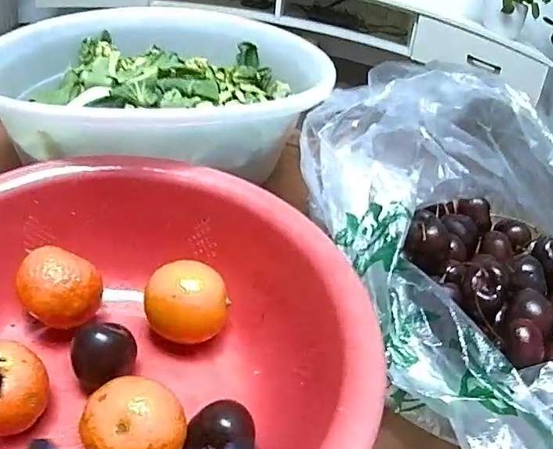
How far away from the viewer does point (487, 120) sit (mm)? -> Around 241 millimetres.
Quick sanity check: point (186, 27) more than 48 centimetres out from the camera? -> no
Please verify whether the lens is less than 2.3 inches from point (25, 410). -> no
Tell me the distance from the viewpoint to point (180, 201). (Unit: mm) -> 220 millimetres.
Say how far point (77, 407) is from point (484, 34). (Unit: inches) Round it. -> Straight line: 71 inches.
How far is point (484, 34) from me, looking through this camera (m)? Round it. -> Roughly 1.55 metres from the viewpoint.
